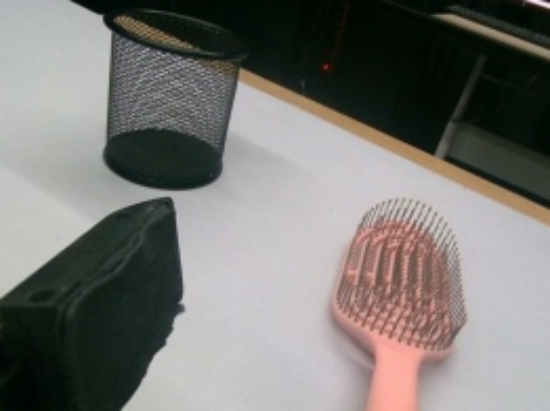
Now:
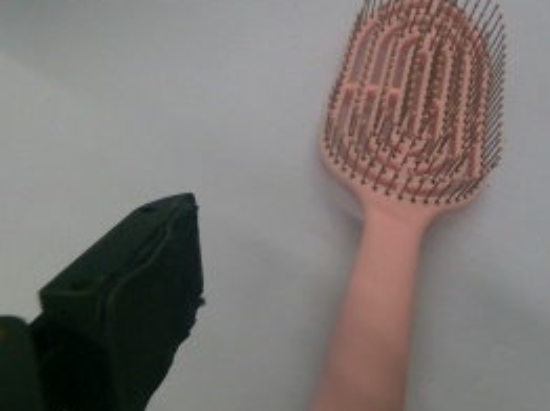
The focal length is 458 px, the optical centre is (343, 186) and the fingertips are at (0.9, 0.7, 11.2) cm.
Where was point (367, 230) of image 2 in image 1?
[378, 360]
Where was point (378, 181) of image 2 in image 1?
[383, 330]
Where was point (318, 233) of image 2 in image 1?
[334, 372]
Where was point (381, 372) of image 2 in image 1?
out of view
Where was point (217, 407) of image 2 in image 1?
out of view
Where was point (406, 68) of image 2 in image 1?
[391, 264]
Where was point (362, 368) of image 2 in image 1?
out of view
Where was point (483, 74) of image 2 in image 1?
[444, 274]
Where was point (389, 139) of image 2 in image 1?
[385, 307]
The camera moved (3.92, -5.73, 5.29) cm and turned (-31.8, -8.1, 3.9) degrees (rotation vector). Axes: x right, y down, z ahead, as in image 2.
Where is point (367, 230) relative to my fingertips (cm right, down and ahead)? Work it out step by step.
Match in image 1: (378, 360)
Lens distortion: small
With the camera's turn undone = (378, 360) rotated by (31.8, 8.1, -3.9) degrees = (446, 93)
Shift in y = 93 - 230 = -137 px
Pixels from centre = 93 - 186 = -93 px
Depth = (focal length * move down - pixels from centre * move ahead) / shift = (458 * (-5.73) - (-93) * 5.29) / (-137) = (-2624.34 - (-491.97)) / (-137) = -2132.37 / (-137) = 15.6 cm
Right of the camera = (x - centre x) * depth / focal length = (367 - 343) * 15.6 / 458 = 0.8 cm
Down from the camera = (y - centre y) * depth / focal length = (230 - 186) * 15.6 / 458 = 1.5 cm
Offset = (right, down, depth) - fingertips = (0.8, 1.5, 15.6) - (0.9, 0.7, 11.2) = (-0.1, 0.8, 4.4) cm
Is that point where the fingertips would close? no
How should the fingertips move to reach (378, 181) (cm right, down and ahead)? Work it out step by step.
Match in image 1: (383, 330)
Lens distortion: small
With the camera's turn undone = (383, 330) rotated by (31.8, 8.1, -3.9) degrees = (451, 63)
Shift in y = 63 - 181 = -118 px
Pixels from centre = 63 - 186 = -123 px
Depth = (focal length * move down - pixels from centre * move ahead) / shift = (458 * (-5.73) - (-123) * 5.29) / (-118) = (-2624.34 - (-650.67)) / (-118) = -1973.67 / (-118) = 16.7 cm
Right of the camera = (x - centre x) * depth / focal length = (378 - 343) * 16.7 / 458 = 1.3 cm
Down from the camera = (y - centre y) * depth / focal length = (181 - 186) * 16.7 / 458 = -0.2 cm
Offset = (right, down, depth) - fingertips = (1.3, -0.2, 16.7) - (0.9, 0.7, 11.2) = (0.4, -0.9, 5.5) cm
Is that point where the fingertips would close? no
